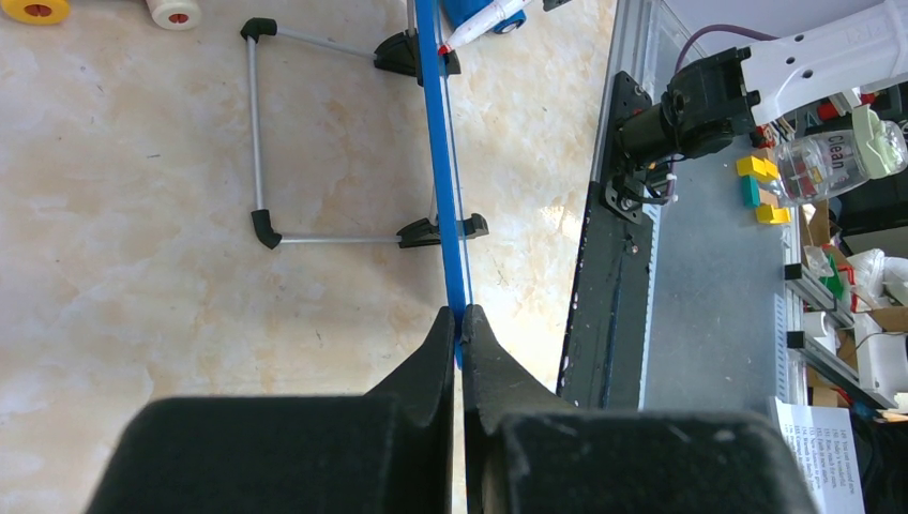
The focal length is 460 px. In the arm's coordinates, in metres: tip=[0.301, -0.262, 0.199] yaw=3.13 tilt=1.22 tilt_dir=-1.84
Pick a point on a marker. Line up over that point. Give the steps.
Marker: pixel (465, 32)
Spot straight below the gripper: (300, 350)
Gap right in the image ≈ 0.015 m
Gap up in the image ≈ 0.132 m
Image right, in the arm's axes = (cos(yaw), sin(yaw)) = (cos(3.13), sin(3.13)) = (-1.000, 0.012)
Image up, in the arm's axes = (-sin(yaw), cos(yaw)) = (-0.012, -1.000)
Move = gap right × image right + gap up × image up = 0.015 × (-1.000, 0.012) + 0.132 × (-0.012, -1.000) = (-0.017, -0.132) m
New position = tip + move = (0.301, -0.262) + (-0.017, -0.132) = (0.284, -0.394) m
Distance to move = √((-0.017)² + (-0.132)²) = 0.133 m
Already lined up (within 0.02 m)? 0.133 ≥ 0.02, so no
